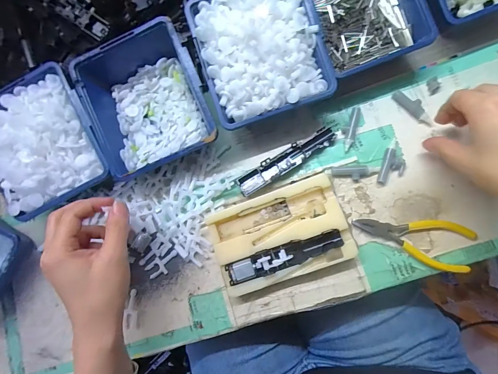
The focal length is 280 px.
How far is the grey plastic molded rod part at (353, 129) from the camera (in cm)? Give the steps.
Edges: (357, 106), (346, 152)
Physical size across the line of sight ≈ 5.1 cm
Size in pixels = √((357 − 346)² + (152 − 106)²) = 47 px
Depth = focal length × physical size / size in pixels = 280 × 5.1 / 47 = 30.4 cm
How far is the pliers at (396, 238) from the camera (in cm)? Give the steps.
Edges: (367, 219), (474, 240)
Physical size across the line of sight ≈ 11.1 cm
Size in pixels = √((474 − 367)² + (240 − 219)²) = 109 px
Depth = focal length × physical size / size in pixels = 280 × 11.1 / 109 = 28.5 cm
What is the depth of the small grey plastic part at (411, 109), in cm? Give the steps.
Edges: (395, 91), (434, 125)
Physical size across the line of sight ≈ 5.6 cm
Size in pixels = √((434 − 395)² + (125 − 91)²) = 52 px
Depth = focal length × physical size / size in pixels = 280 × 5.6 / 52 = 30.2 cm
